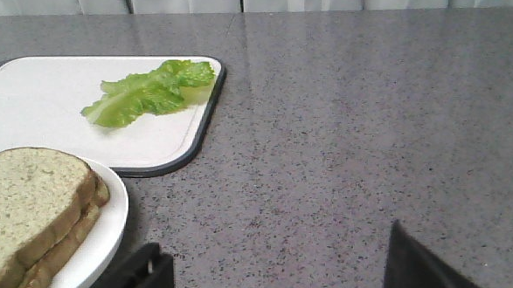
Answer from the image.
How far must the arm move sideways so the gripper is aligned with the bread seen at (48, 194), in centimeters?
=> 16.8 left
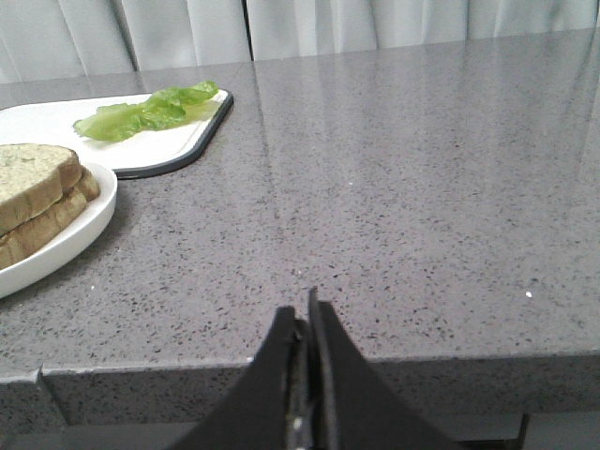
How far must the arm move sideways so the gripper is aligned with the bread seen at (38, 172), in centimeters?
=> 17.4 left
